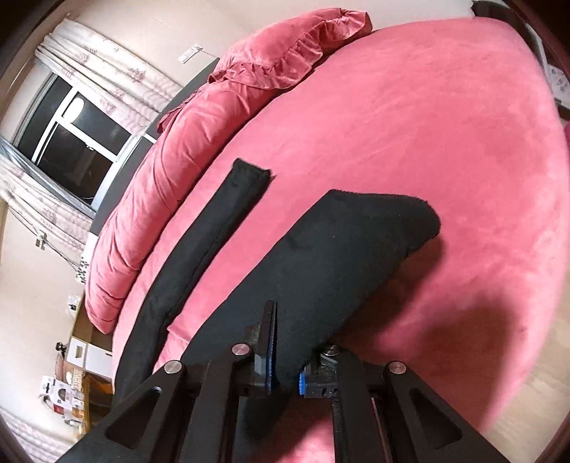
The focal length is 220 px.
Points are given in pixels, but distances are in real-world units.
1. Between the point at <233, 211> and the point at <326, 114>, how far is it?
22.2 cm
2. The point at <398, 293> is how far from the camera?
12.8 cm
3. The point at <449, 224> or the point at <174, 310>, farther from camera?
The point at <174, 310>
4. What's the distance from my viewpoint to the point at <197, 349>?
19.2 cm
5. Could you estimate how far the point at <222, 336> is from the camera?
17.7 cm
